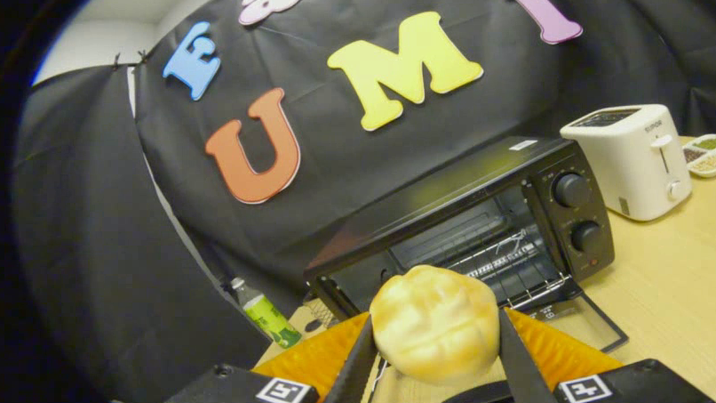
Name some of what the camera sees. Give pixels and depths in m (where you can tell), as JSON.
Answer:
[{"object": "small divided dish", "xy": [713, 155]}, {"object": "pale golden bread bun", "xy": [436, 326], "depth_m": 0.114}, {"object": "white pop-up toaster", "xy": [636, 158], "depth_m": 0.227}, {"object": "orange plate", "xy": [320, 355], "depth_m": 0.104}, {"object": "green bottle", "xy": [269, 316], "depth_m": 0.517}, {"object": "black toaster oven", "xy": [485, 218], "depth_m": 0.452}]

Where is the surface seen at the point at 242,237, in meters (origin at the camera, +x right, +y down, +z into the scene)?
(-0.359, 0.120, 0.831)

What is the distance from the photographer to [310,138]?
75.6cm

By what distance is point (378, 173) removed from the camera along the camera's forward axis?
2.332 ft

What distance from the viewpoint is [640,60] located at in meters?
0.45

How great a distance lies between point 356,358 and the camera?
102 millimetres

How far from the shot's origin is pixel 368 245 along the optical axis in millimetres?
293

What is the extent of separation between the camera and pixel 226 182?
0.84 metres

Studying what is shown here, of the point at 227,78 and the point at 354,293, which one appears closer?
the point at 354,293

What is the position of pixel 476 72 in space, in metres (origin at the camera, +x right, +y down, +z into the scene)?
(0.276, -0.379, 0.623)

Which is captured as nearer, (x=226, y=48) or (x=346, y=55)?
(x=346, y=55)

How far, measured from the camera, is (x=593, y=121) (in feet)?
1.10

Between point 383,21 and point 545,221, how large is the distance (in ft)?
2.59

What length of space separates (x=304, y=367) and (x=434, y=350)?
0.06 m

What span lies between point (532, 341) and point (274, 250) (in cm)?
78.9

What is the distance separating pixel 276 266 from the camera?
81.5 centimetres

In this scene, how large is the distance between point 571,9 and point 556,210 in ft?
2.79

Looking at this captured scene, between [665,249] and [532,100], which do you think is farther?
[532,100]
